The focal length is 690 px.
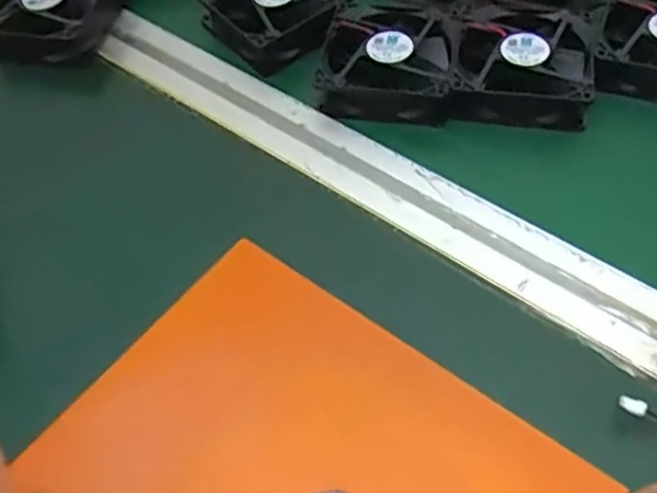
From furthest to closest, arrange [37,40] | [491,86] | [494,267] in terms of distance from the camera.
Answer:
[37,40], [491,86], [494,267]

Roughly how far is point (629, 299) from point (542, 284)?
0.132ft

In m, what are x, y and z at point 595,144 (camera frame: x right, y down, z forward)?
(0.158, -0.061, 0.401)

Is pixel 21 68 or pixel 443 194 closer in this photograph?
pixel 443 194

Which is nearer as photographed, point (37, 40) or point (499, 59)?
point (499, 59)

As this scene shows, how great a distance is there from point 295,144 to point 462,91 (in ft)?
0.331

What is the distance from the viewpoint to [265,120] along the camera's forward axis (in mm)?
416

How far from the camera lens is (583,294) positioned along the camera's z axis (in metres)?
0.331

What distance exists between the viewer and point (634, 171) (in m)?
0.407

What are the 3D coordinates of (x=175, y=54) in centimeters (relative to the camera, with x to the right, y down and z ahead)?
(-10.3, -12.9, 46.4)

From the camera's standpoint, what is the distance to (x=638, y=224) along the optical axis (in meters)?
0.427

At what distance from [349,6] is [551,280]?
8.85 inches

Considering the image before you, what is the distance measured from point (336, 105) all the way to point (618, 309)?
0.651 ft

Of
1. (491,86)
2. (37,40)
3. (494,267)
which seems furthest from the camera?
(37,40)

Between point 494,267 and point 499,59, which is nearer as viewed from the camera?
point 494,267

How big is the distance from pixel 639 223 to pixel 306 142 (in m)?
0.215

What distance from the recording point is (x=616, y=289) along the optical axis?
1.084 feet

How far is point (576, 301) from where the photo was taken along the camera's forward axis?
1.082ft

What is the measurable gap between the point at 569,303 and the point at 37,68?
373 mm

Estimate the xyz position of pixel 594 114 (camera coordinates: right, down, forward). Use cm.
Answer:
(15.2, -7.6, 38.8)

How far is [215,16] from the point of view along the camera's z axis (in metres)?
0.465

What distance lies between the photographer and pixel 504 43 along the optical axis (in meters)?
0.404

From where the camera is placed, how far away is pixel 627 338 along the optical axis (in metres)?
0.317
